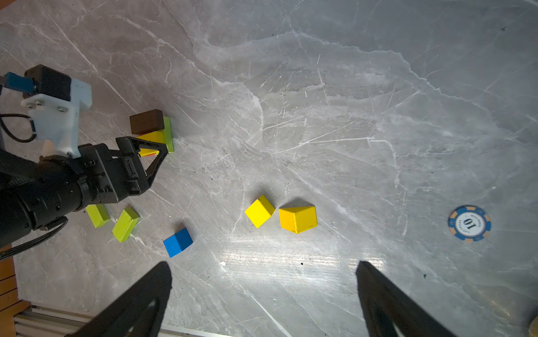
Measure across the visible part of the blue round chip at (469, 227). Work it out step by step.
Physical size ≈ 4.1 cm
Edges: (469, 205), (469, 241)
Apparent size = 241 - 205 = 36 px
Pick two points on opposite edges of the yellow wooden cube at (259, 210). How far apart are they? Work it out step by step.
Physical size ≈ 3.0 cm
Edges: (253, 203), (267, 219)
Apparent size = √((267 - 253)² + (219 - 203)²) = 21 px
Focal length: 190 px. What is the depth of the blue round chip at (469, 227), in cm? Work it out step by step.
Distance from the camera = focal length · physical size / apparent size = 190 · 4.1 / 36 = 21.6 cm
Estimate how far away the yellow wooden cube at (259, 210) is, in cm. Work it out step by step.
Distance from the camera = focal length · physical size / apparent size = 190 · 3.0 / 21 = 27.1 cm
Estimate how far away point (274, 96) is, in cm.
28.8
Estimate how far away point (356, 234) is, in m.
0.27
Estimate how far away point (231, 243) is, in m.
0.32
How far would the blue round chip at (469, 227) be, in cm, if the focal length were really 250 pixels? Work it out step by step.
Distance from the camera = focal length · physical size / apparent size = 250 · 4.1 / 36 = 28.5 cm
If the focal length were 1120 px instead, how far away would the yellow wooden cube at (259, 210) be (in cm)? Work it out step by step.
Distance from the camera = focal length · physical size / apparent size = 1120 · 3.0 / 21 = 160.0 cm
